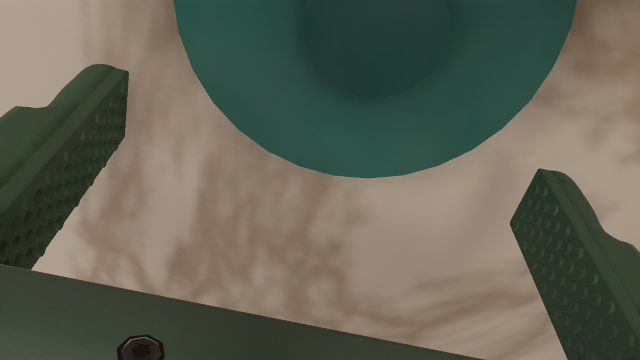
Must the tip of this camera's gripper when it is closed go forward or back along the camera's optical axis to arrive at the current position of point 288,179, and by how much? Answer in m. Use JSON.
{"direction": "forward", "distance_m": 0.042}

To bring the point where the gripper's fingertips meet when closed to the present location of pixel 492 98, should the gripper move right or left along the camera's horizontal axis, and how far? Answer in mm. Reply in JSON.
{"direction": "right", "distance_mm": 48}

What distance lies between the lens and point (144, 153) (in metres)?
0.191

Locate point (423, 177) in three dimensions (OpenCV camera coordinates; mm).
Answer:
(36, -1, 192)

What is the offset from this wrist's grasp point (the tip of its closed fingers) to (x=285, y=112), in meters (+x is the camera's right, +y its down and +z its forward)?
(-0.014, -0.013, 0.018)

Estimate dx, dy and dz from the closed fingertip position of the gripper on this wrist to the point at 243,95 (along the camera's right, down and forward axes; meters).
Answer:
(-0.026, -0.018, 0.016)

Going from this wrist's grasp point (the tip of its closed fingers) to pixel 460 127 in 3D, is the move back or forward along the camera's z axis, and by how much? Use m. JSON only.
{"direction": "forward", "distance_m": 0.019}

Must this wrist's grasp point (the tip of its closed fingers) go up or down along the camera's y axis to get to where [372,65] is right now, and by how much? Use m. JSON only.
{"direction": "up", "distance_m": 0.021}

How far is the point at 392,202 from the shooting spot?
0.651ft

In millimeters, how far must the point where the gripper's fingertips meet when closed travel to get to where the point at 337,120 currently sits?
22

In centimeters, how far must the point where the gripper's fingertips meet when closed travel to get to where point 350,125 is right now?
2.3

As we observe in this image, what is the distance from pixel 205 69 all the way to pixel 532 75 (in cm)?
9.5

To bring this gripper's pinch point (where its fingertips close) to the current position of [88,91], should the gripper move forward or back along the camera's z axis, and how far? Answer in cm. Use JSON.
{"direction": "back", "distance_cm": 2.6}

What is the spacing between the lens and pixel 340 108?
169 millimetres

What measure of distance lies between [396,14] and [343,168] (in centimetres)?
6.0

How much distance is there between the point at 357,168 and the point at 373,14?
0.058 m

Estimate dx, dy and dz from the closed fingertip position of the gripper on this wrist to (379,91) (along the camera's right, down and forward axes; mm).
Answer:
(12, -15, -7)

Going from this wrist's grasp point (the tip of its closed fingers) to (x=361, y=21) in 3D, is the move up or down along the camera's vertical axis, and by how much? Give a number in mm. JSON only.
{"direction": "up", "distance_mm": 31}

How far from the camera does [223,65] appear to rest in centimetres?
16.3

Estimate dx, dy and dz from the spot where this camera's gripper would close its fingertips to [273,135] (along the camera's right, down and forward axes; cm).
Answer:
(-1.8, -0.6, 2.3)
